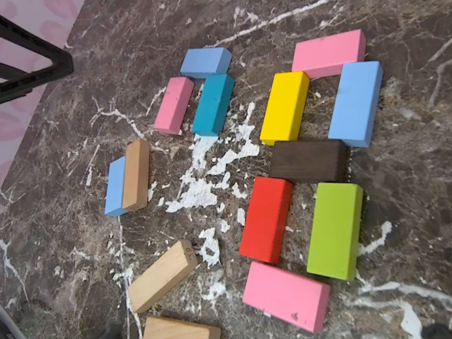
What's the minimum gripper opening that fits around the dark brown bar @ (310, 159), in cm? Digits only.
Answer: 3.2
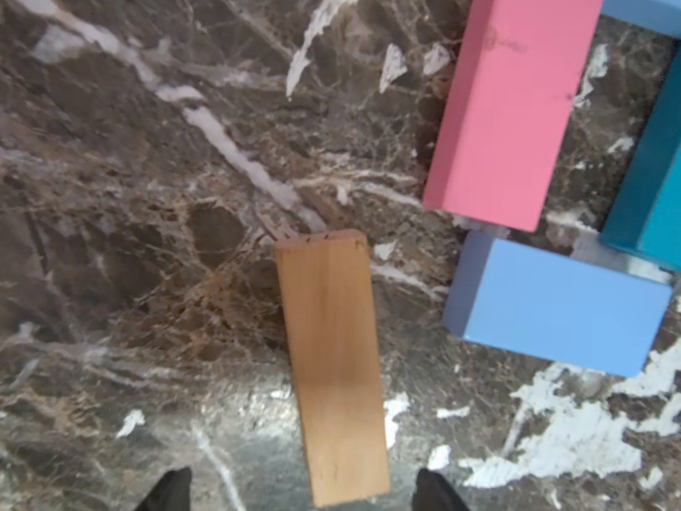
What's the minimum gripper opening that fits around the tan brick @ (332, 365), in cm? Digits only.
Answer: 2.5
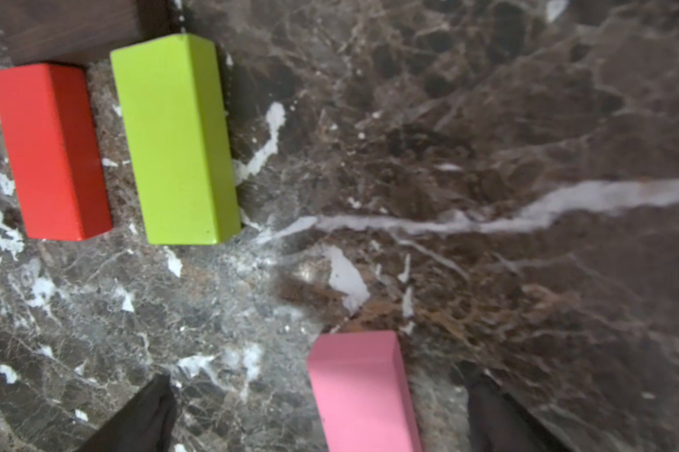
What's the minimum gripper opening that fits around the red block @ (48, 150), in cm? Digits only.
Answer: 3.3
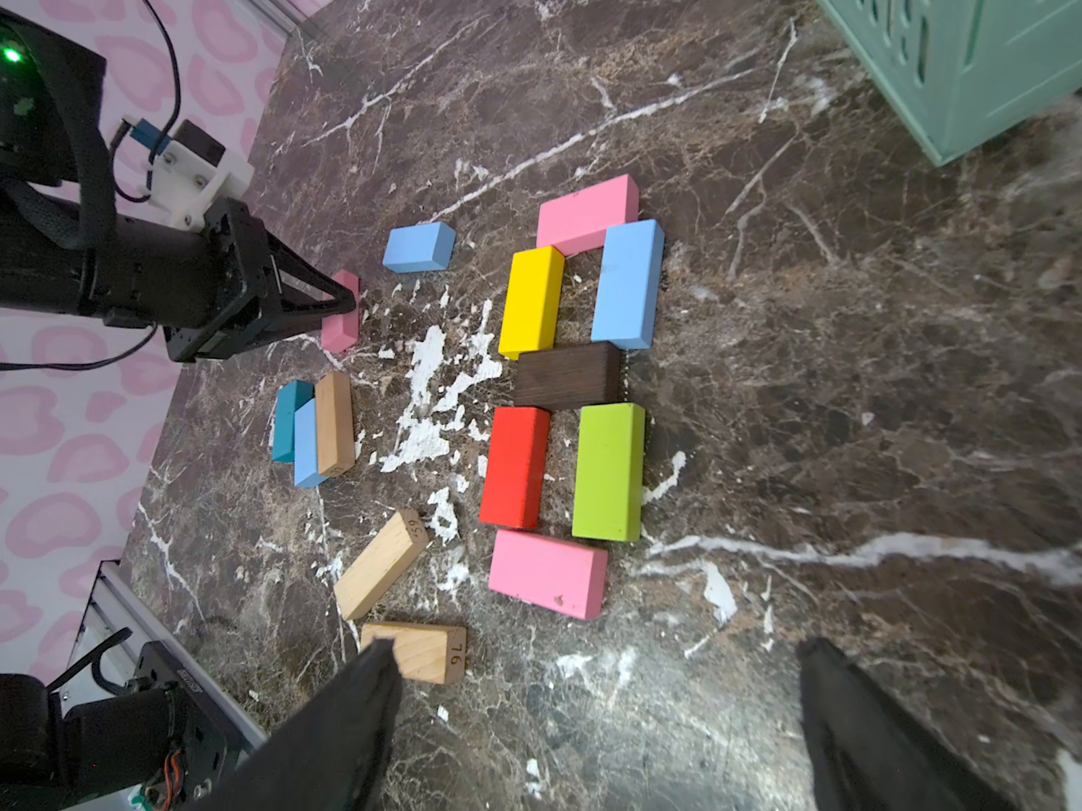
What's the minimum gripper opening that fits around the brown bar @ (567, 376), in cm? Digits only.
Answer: 3.2
